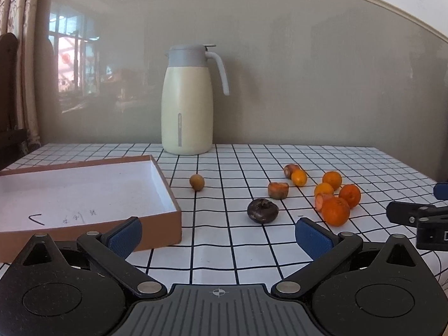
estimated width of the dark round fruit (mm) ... 42
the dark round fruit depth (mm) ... 317
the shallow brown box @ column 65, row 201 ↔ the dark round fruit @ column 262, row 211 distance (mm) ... 319
